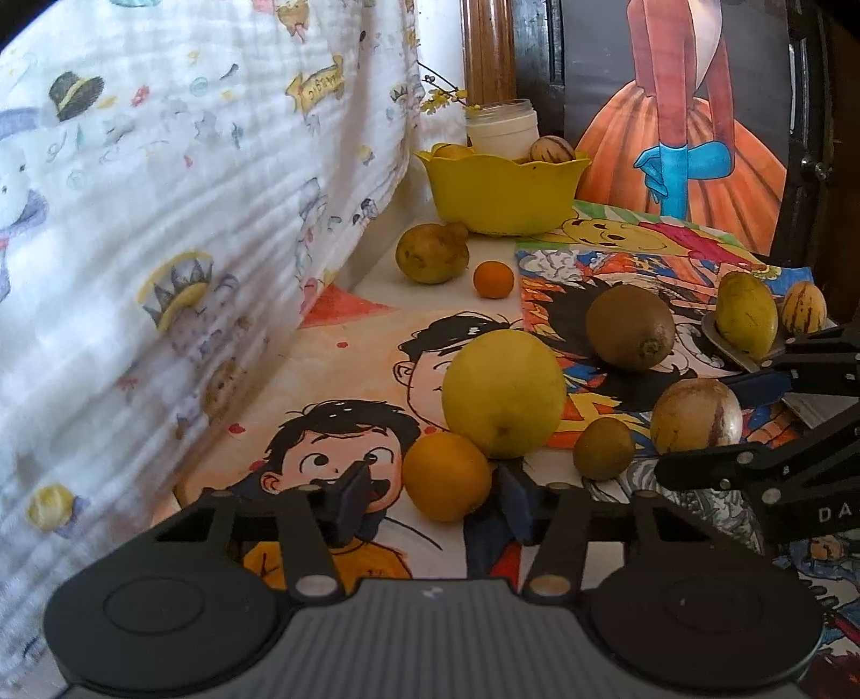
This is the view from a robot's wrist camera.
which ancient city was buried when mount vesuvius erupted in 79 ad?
pompeii
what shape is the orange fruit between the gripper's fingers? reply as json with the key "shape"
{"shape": "round"}
What's the actual width across the small orange at <446, 476>?
3.3 centimeters.
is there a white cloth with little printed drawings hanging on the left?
yes, there is
Given the big yellow citrus at <503, 393> and the yellow bowl at <503, 188>, return the one closer to the camera.
The big yellow citrus.
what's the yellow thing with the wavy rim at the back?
it's a bowl with some fruit and a jar in it.
checking depth order, the small orange at <446, 476> or the printed blanket at <162, 215> nearer the camera?
The printed blanket.
